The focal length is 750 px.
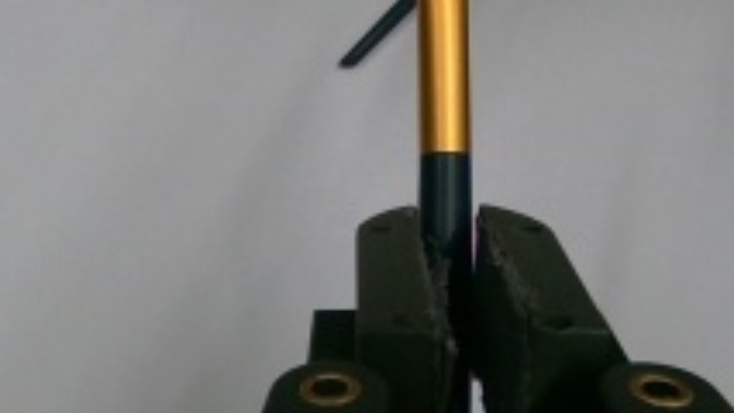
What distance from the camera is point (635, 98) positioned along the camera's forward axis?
263mm

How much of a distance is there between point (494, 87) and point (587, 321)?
0.654ft

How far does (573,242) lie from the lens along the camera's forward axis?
23.2 centimetres

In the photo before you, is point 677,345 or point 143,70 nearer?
point 677,345

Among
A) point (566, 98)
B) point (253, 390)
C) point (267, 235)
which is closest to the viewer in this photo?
point (253, 390)

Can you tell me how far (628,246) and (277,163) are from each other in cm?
11.5

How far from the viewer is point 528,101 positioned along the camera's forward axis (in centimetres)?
26.1

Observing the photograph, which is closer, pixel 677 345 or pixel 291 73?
pixel 677 345

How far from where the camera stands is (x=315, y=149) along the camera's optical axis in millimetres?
249

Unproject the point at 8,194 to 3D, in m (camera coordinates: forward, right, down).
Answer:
(0.238, -0.113, -0.004)

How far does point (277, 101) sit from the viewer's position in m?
0.258

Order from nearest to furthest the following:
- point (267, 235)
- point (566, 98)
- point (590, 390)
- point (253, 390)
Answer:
point (590, 390) < point (253, 390) < point (267, 235) < point (566, 98)

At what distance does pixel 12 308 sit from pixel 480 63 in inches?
6.80

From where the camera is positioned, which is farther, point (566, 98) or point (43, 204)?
point (566, 98)

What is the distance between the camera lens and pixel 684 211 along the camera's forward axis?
0.239 m

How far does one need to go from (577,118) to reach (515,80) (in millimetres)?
26

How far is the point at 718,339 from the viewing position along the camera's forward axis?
21.7 cm

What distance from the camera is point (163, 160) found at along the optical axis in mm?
245

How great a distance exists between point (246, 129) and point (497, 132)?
8.5 centimetres

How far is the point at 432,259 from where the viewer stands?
91 millimetres

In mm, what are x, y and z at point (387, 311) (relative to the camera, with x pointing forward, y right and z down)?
(77, 2, 11)

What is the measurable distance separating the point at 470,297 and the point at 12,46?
9.28 inches

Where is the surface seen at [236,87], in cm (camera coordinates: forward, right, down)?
(26.1, -4.5, -4.1)
